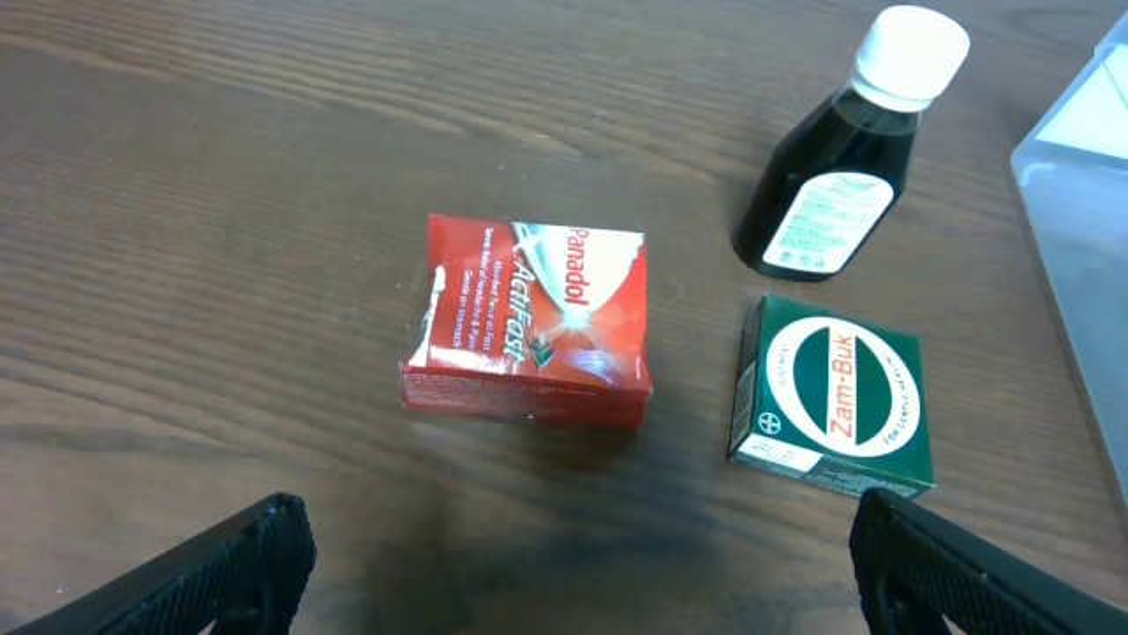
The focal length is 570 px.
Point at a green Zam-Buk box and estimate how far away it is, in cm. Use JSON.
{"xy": [829, 408], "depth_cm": 19.8}
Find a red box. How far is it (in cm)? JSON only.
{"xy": [531, 351], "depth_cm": 19.1}
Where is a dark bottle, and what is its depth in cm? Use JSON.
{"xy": [836, 173], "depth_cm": 21.0}
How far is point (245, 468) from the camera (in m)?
0.19
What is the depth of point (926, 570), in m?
0.08
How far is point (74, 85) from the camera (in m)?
0.29
